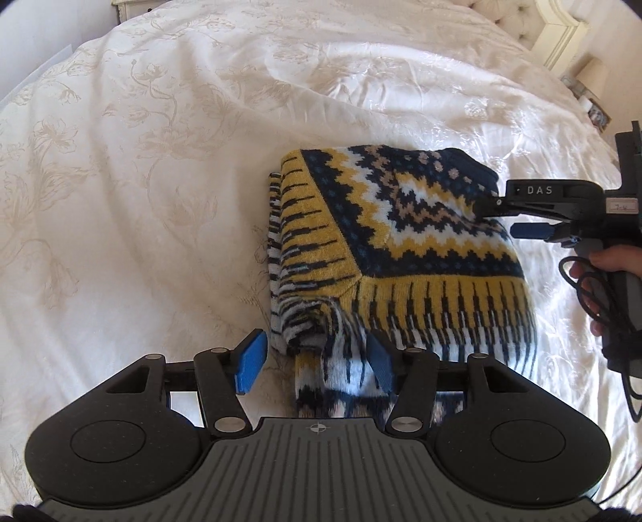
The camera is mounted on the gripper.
### Looking at this photo, is the sweater near (x=401, y=245) or the surface at (x=550, y=307) farther from where the picture was taken?
The surface at (x=550, y=307).

### Distance of the cream floral-embroidered bedspread near (x=161, y=160) from the lens?
0.23 metres.

### Which is further into the scene, the surface at (x=378, y=113) or the surface at (x=93, y=443)?
The surface at (x=378, y=113).

